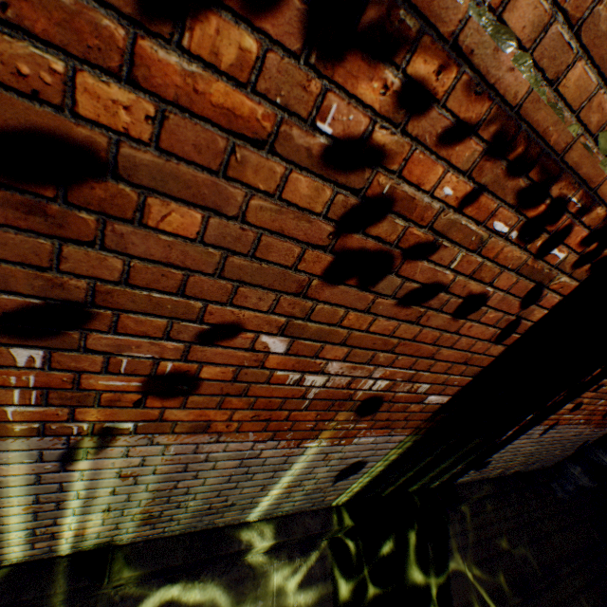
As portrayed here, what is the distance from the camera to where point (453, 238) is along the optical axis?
1143 millimetres

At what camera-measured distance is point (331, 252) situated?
3.34 feet

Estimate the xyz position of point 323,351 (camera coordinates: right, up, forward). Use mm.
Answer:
(91, -213, 1352)

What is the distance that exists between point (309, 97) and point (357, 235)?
42 centimetres

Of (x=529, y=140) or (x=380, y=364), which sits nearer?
(x=529, y=140)

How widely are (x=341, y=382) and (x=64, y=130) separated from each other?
139 cm

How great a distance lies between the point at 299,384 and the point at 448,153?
110 cm

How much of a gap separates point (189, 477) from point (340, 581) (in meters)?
2.09

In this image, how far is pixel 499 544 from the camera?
13.2 feet

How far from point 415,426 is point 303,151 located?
214cm

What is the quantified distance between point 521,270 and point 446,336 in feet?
1.47

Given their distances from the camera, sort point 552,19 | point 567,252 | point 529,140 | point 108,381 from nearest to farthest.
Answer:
point 552,19 < point 529,140 < point 108,381 < point 567,252

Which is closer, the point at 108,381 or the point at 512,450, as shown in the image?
the point at 108,381

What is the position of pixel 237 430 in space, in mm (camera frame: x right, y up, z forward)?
(-339, -652, 1562)

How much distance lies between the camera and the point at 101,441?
4.27ft

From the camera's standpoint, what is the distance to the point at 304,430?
178 centimetres

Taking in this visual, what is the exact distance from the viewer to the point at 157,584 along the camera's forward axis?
2113 mm

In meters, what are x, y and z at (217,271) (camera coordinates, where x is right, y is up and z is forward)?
(-0.27, 0.10, 0.94)

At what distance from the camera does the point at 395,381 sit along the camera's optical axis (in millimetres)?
1727

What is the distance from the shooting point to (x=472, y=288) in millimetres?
1378

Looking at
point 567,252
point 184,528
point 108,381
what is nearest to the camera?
point 108,381

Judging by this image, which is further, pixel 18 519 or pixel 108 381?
pixel 18 519

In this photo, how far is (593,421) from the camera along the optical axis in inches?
158
